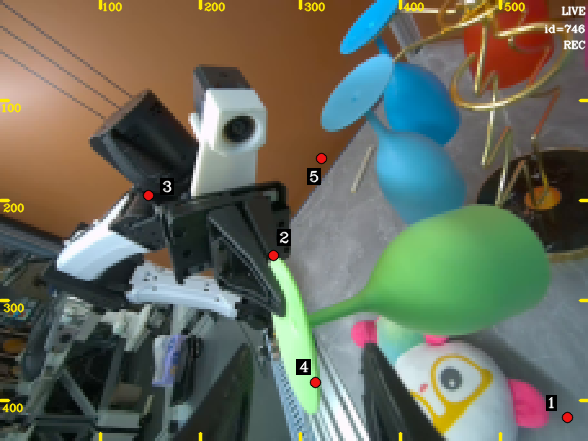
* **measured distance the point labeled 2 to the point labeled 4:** 0.072 metres
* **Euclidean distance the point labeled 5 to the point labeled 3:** 0.605 metres
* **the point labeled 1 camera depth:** 0.239 metres
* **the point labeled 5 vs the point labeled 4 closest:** the point labeled 4
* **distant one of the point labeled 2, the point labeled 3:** the point labeled 3
